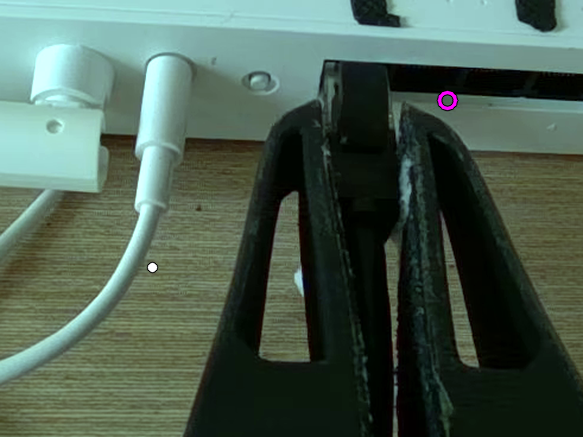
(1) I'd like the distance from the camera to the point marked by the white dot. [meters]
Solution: 0.141
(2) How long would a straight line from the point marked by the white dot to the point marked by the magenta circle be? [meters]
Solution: 0.064
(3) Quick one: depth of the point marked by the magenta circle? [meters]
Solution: 0.149
